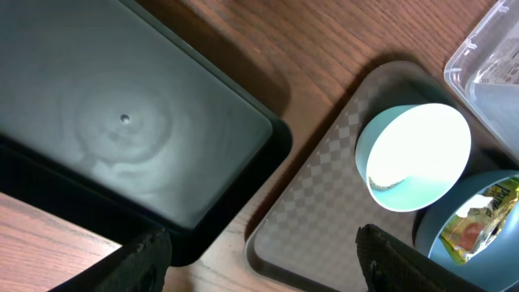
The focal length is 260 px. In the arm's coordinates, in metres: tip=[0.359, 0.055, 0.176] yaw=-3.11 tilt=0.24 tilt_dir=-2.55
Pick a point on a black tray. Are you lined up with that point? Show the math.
Black tray: pixel (82, 53)
Spot straight below the gripper: (223, 121)
Gap right in the image ≈ -0.118 m
Gap up in the image ≈ 0.064 m
Image right, in the arm's axes = (cos(yaw), sin(yaw)) = (cos(-3.11), sin(-3.11)) = (-1.000, -0.032)
Image up, in the arm's axes = (-sin(yaw), cos(yaw)) = (0.032, -1.000)
Move = gap right × image right + gap up × image up = -0.118 × (-1.000, -0.032) + 0.064 × (0.032, -1.000) = (0.120, -0.060) m
Goal = tip + move = (0.359, 0.055) + (0.120, -0.060) = (0.479, -0.005) m
Length of the move = √(0.120² + (-0.060)²) = 0.134 m
Lined up (within 0.02 m)? 0.134 ≥ 0.02, so no
